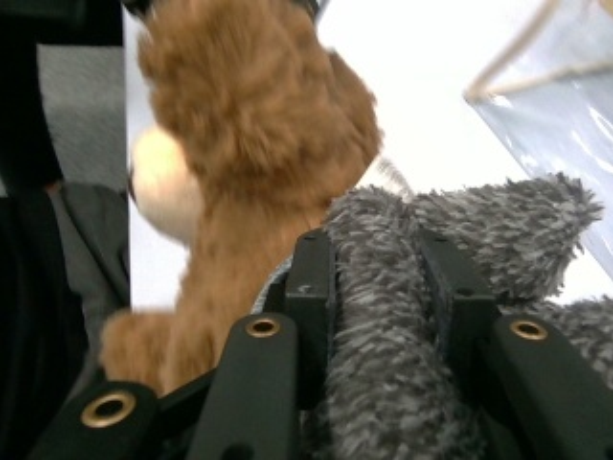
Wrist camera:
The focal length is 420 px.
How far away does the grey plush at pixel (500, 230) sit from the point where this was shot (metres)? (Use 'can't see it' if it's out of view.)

0.094 m.

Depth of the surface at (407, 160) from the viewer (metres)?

0.312 m.

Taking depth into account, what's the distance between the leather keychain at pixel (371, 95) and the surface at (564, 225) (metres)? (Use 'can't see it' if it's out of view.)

can't see it

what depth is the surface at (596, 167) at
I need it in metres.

0.306 m.

